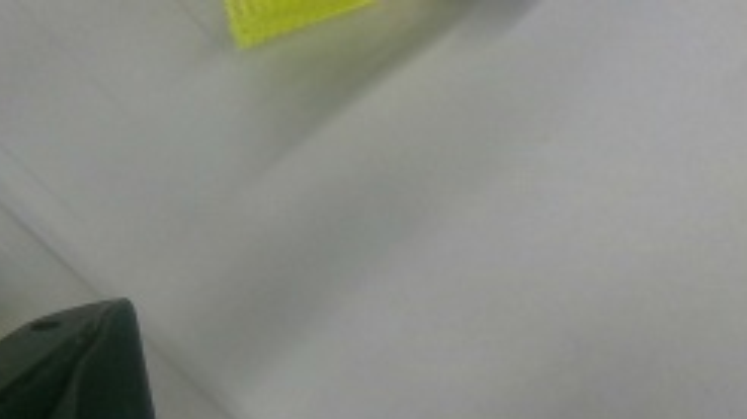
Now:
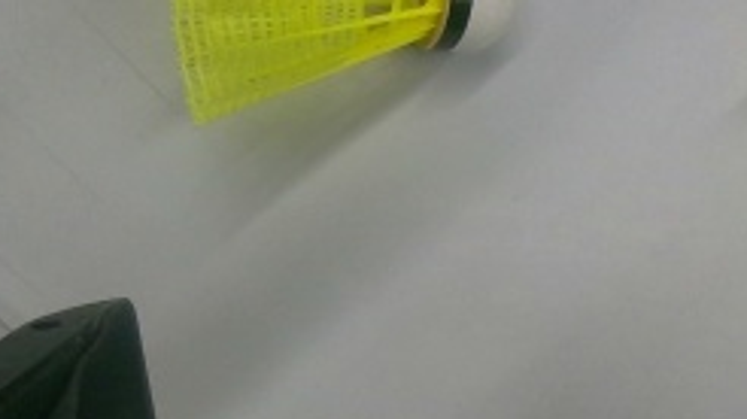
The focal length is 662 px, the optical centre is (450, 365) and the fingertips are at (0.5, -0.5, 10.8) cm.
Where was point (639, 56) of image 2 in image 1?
out of view
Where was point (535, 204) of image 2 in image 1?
[565, 147]
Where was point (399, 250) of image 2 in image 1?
[432, 192]
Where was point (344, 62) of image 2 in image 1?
out of view
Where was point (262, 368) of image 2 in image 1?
[301, 311]
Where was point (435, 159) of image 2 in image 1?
[469, 97]
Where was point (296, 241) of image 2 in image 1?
[332, 179]
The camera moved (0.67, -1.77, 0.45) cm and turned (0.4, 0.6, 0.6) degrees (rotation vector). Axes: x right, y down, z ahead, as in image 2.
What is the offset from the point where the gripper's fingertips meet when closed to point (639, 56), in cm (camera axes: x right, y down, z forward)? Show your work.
Same point in image 1: out of view, so can't triangulate
Estimated depth ≈ 19.0 cm
Right of the camera = (x - centre x) * depth / focal length = (639 - 450) * 19.0 / 662 = 5.4 cm
Down from the camera = (y - centre y) * depth / focal length = (56 - 365) * 19.0 / 662 = -8.9 cm
From the fingertips = (right, down, depth) - fingertips = (5.4, -8.9, 19.0) - (0.5, -0.5, 10.8) = (4.9, -8.4, 8.2) cm
Between the fingers? no
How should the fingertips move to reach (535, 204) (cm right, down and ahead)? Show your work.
Same point in image 1: (565, 147)
Lens distortion: small
With the camera's turn undone = (565, 147) rotated by (-0.4, -0.6, -0.6) degrees = (555, 151)
Disparity in y = 151 - 204 = -53 px
Pixels from centre = 151 - 365 = -214 px
Depth = (focal length * move down - pixels from centre * move ahead) / disparity = (662 * (-1.77) - (-214) * 0.45) / (-53) = (-1171.74 - (-96.3)) / (-53) = -1075.44 / (-53) = 20.3 cm
Right of the camera = (x - centre x) * depth / focal length = (535 - 450) * 20.3 / 662 = 2.6 cm
Down from the camera = (y - centre y) * depth / focal length = (204 - 365) * 20.3 / 662 = -4.9 cm
From the fingertips = (right, down, depth) - fingertips = (2.6, -4.9, 20.3) - (0.5, -0.5, 10.8) = (2.1, -4.4, 9.5) cm
Between the fingers? no
